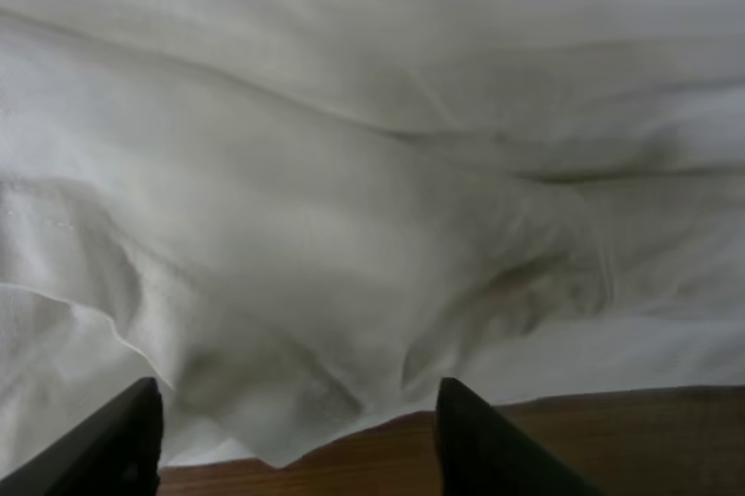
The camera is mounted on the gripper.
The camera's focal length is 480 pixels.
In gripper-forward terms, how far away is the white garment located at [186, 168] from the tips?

Approximately 40 millimeters

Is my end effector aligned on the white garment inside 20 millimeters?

No

